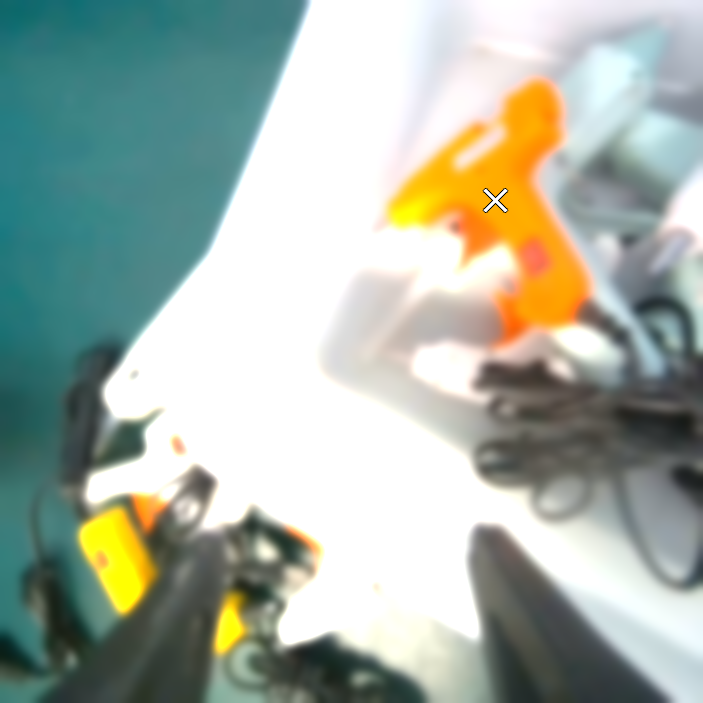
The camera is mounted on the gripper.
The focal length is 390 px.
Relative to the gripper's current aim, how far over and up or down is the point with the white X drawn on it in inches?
right: 2.7; up: 2.3

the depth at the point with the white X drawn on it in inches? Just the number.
7.3

